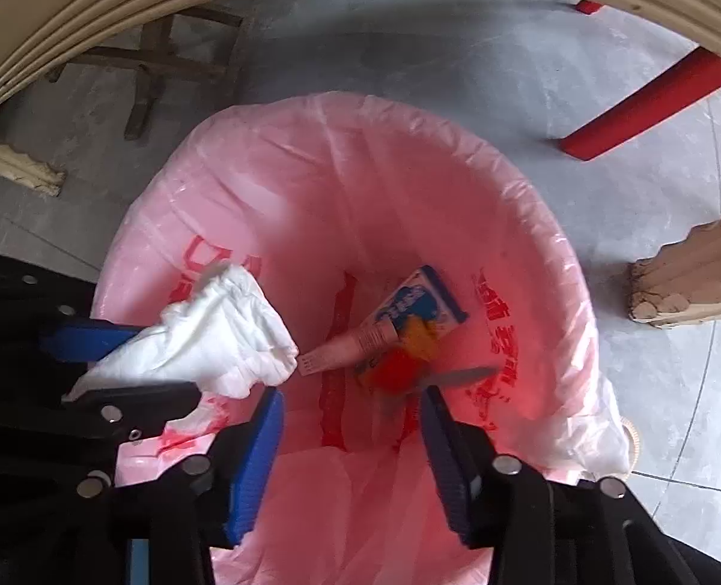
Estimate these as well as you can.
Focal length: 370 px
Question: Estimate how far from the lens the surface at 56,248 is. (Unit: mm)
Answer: 618

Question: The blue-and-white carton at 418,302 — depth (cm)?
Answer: 32.6

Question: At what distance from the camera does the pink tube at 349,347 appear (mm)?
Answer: 316

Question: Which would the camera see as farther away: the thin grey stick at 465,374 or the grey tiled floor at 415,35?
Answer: grey tiled floor

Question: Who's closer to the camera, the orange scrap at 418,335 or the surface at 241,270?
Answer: surface at 241,270

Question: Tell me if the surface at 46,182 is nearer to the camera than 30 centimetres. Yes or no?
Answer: No

